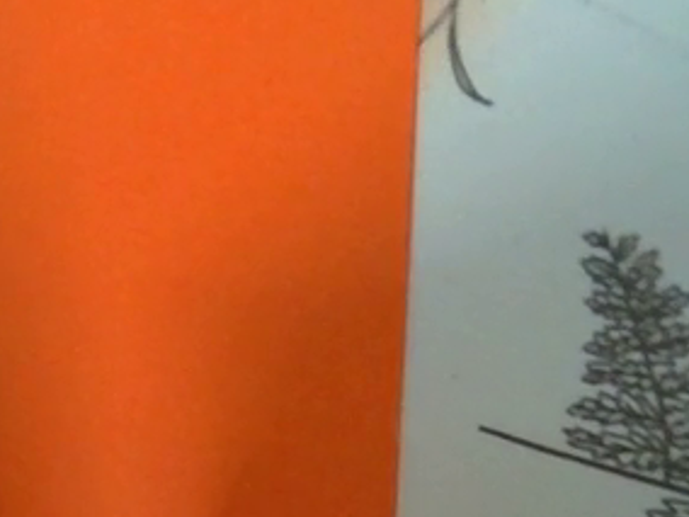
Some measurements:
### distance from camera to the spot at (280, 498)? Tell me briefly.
In this image, the depth of the spot at (280, 498) is roughly 8.1cm.

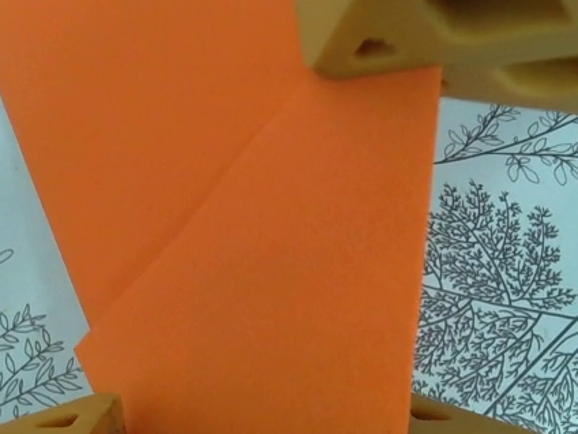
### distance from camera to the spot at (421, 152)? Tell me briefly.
In this image, the depth of the spot at (421, 152) is roughly 6.3cm.

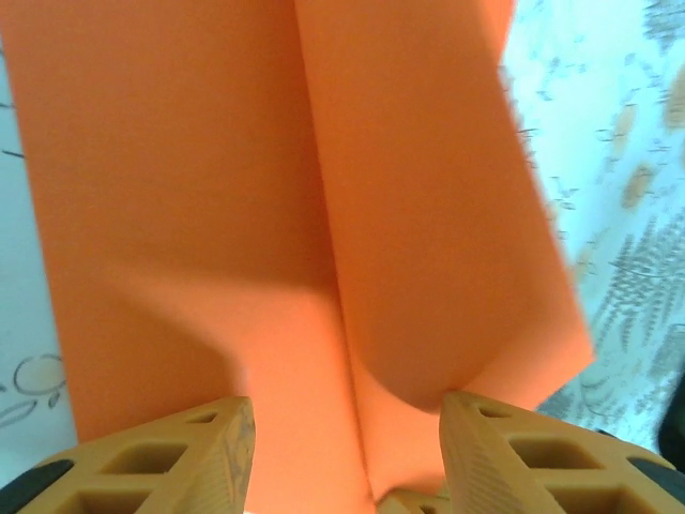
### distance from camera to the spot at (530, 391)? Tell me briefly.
In this image, the depth of the spot at (530, 391) is roughly 9.7cm.

